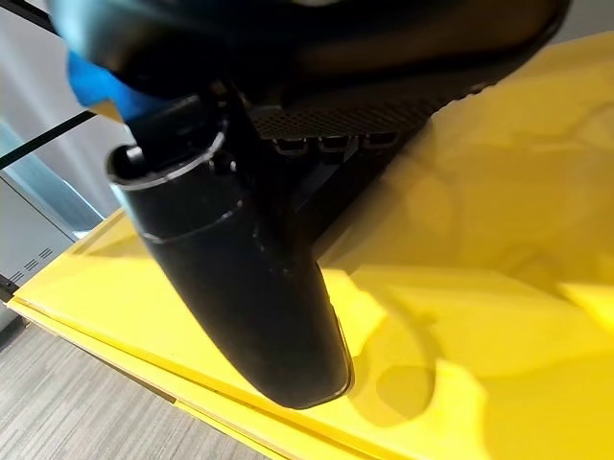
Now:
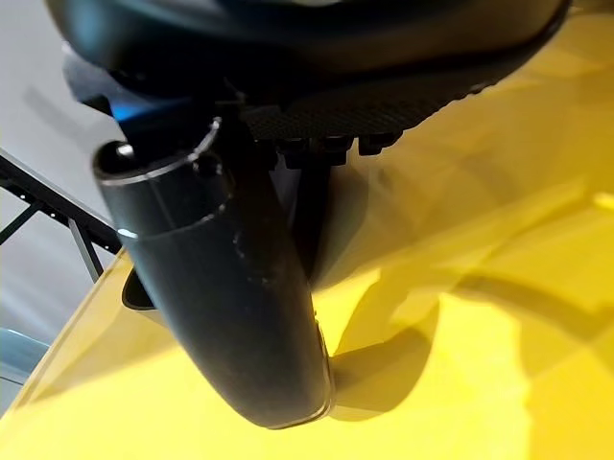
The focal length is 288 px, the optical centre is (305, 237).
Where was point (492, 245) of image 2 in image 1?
[481, 291]
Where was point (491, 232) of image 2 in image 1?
[486, 281]
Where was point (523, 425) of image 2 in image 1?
[434, 404]
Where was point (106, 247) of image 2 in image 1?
hidden
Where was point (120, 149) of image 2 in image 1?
on the gripper
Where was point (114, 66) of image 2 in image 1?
on the gripper
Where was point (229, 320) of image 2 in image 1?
on the gripper
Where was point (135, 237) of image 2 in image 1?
on the gripper
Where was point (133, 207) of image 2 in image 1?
on the gripper
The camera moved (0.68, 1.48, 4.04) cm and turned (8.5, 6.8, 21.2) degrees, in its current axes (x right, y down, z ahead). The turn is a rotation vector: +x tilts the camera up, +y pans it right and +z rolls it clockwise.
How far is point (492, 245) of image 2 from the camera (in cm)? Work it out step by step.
Match in image 1: (481, 291)
Lens distortion: small
Corrected for the turn = (481, 291) rotated by (-8.5, -6.8, -21.2) degrees = (455, 271)
Parallax in x = 455 - 492 = -37 px
Pixels from centre = 455 - 305 = 150 px
Depth = (focal length · move right - pixels from centre · move ahead) / parallax = (288 · 0.68 - 150 · 4.04) / (-37) = (195.84 - 606) / (-37) = -410.16 / (-37) = 11.1 cm
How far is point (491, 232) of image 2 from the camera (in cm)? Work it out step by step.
Match in image 1: (486, 281)
Lens distortion: small
Corrected for the turn = (486, 281) rotated by (-8.5, -6.8, -21.2) degrees = (455, 261)
Parallax in x = 455 - 491 = -36 px
Pixels from centre = 455 - 305 = 150 px
Depth = (focal length · move right - pixels from centre · move ahead) / parallax = (288 · 0.68 - 150 · 4.04) / (-36) = (195.84 - 606) / (-36) = -410.16 / (-36) = 11.4 cm
